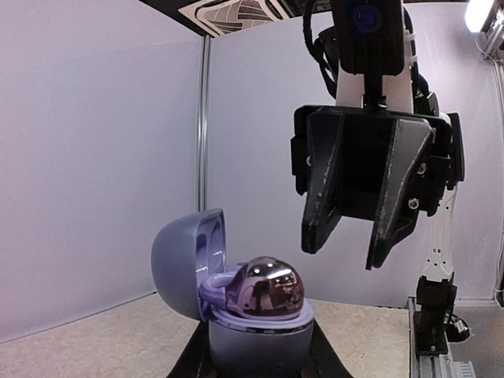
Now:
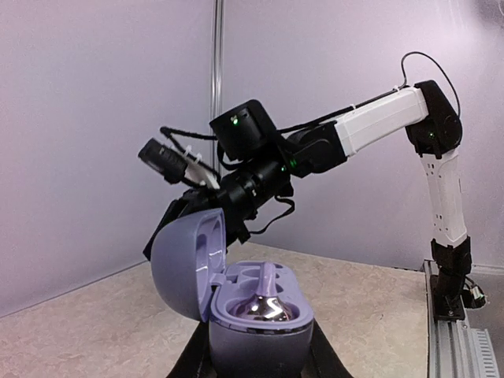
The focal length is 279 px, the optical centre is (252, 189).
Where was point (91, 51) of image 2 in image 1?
[83, 93]
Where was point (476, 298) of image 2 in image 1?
[460, 331]
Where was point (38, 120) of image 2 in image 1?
[31, 157]
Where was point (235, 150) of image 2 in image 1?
moved
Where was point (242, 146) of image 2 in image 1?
moved
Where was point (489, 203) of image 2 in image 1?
[471, 237]
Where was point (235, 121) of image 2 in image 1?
moved
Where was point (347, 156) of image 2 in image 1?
moved
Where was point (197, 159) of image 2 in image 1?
moved
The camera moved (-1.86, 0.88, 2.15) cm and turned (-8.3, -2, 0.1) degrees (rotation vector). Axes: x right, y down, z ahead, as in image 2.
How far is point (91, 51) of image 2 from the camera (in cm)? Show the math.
Match in image 1: (83, 93)
Lens distortion: too large to triangulate
Estimated depth ~ 54.0 cm
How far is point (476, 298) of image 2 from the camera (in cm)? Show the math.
Match in image 1: (460, 331)
Lens distortion: too large to triangulate
Estimated depth ~ 45.8 cm
